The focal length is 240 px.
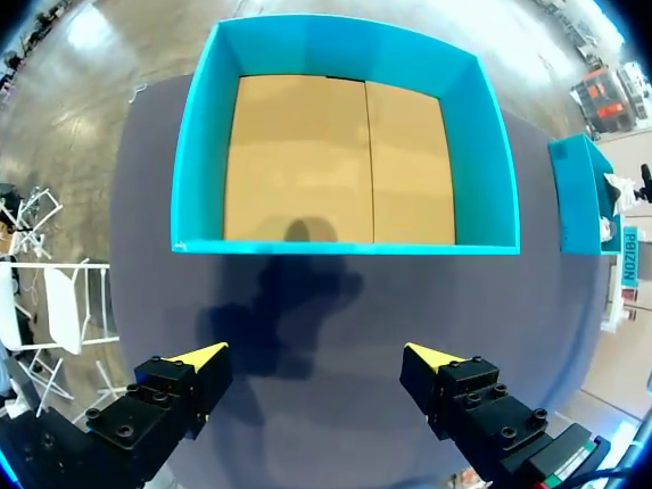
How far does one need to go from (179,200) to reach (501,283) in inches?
20.49

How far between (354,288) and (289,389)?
7.58 inches

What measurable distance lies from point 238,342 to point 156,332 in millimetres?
149

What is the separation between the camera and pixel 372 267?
1.124 ft

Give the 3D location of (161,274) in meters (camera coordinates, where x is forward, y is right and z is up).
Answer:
(0.306, -0.254, -0.044)

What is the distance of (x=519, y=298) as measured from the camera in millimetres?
382

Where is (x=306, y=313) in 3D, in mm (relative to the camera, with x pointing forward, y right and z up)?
(332, -27, -98)

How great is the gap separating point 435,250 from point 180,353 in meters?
0.389

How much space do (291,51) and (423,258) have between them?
37.8 cm

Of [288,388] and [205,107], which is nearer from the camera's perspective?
[205,107]

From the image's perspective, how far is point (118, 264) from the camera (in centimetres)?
29.6

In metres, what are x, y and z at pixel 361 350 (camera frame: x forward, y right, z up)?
(0.340, 0.055, -0.162)

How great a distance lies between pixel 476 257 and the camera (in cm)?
36.6

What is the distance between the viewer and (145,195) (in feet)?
0.998

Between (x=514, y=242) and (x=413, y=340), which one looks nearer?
(x=514, y=242)

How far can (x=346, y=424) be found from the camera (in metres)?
0.337

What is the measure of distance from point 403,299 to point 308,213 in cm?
19.1

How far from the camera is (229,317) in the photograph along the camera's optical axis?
1.047 feet

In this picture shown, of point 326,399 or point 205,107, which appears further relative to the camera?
point 326,399

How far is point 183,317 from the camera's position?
0.310 meters

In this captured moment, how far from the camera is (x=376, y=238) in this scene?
342 millimetres
